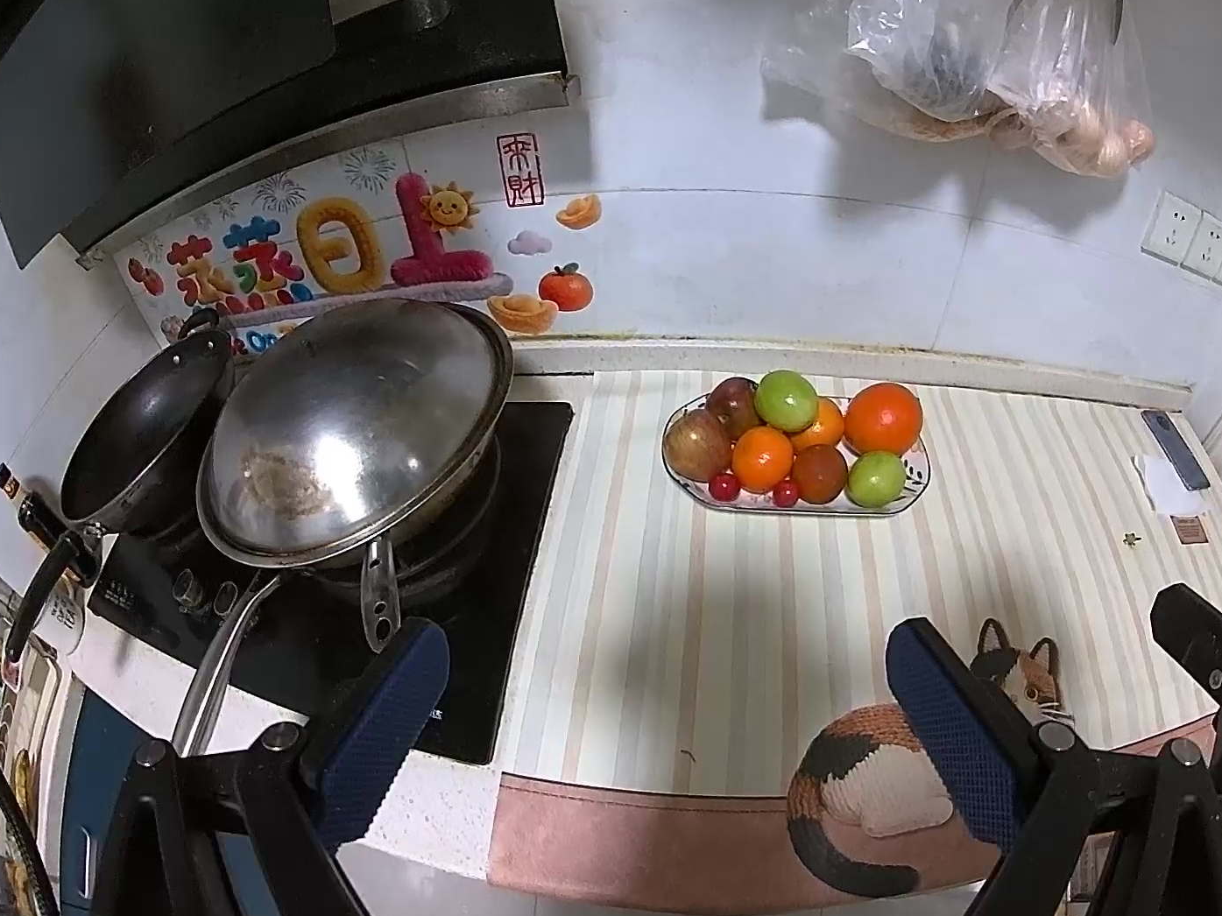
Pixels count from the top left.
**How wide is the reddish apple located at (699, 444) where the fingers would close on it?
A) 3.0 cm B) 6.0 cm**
B) 6.0 cm

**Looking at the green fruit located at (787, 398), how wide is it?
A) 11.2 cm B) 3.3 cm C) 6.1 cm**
C) 6.1 cm

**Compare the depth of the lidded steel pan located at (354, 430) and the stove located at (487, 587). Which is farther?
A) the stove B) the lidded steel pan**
A) the stove

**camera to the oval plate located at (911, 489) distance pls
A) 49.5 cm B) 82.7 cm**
A) 49.5 cm

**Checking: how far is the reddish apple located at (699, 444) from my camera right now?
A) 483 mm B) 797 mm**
A) 483 mm

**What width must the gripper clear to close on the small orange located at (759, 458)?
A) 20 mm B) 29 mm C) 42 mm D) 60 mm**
D) 60 mm

